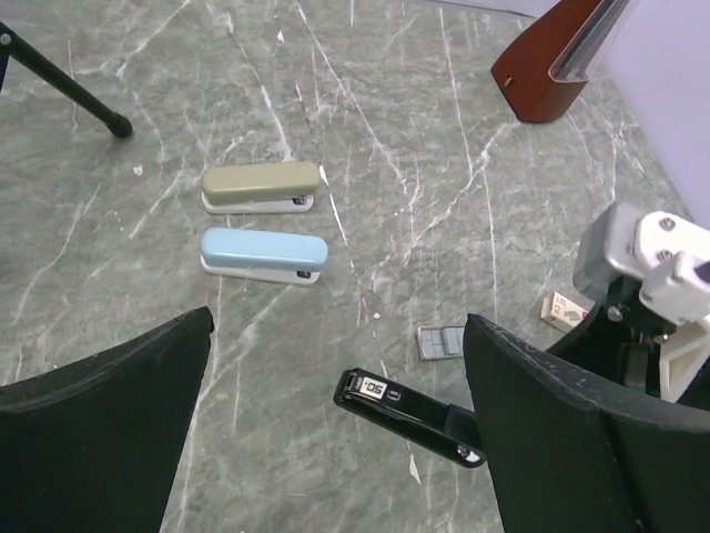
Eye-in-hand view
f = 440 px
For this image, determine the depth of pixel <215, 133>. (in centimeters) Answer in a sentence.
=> Pixel <215, 133> lies at roughly 43.7cm from the camera.
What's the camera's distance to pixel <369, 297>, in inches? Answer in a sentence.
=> Pixel <369, 297> sits 16.7in from the camera.
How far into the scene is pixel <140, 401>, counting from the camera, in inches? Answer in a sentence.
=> Pixel <140, 401> appears at a camera distance of 4.0in.
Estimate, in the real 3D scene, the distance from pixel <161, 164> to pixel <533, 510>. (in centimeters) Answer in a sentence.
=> distance from pixel <161, 164> to pixel <533, 510> is roughly 40.8cm
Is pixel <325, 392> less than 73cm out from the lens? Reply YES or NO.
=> YES
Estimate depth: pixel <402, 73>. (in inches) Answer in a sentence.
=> The camera sees pixel <402, 73> at a depth of 22.4in.
